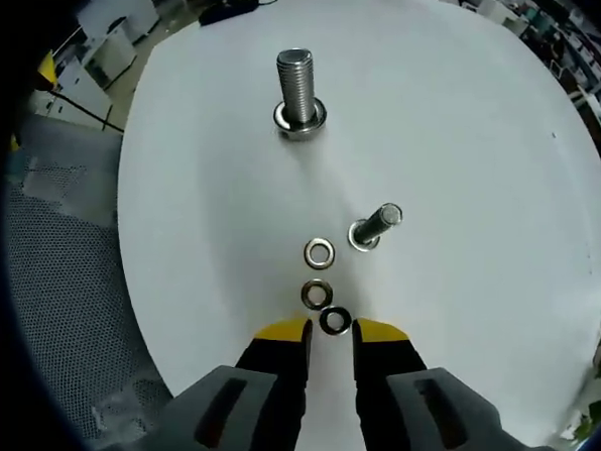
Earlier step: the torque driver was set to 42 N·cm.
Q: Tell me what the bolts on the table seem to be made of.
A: The bolts seem to be made of shiny metal.
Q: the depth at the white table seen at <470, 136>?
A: 137 mm
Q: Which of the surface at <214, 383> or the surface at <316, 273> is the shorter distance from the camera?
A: The surface at <214, 383>
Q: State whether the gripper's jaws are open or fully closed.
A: The gripper's jaws are open, with a gap between them.
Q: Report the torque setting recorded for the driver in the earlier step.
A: The torque driver was set to 42 N·cm.
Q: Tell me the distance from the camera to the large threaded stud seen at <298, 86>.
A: 100 mm
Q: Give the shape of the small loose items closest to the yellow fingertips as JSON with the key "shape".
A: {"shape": "ring"}
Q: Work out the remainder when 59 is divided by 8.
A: The remainder is 3.
